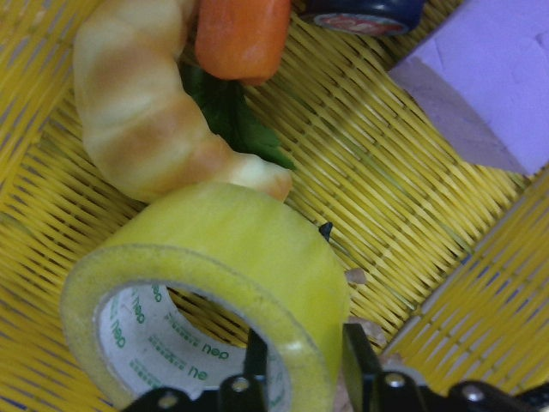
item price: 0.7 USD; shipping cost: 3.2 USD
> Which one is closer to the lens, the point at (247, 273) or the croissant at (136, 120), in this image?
the point at (247, 273)
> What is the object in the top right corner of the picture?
A purple block
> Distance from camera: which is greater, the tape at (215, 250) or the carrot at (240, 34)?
the carrot
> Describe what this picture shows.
A robot gripper is at a roll of clear yellowish tape in a yellow woven basket, with a bread-like item, an orange object, a purple block and other things around it.
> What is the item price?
The item price is 0.7 USD.
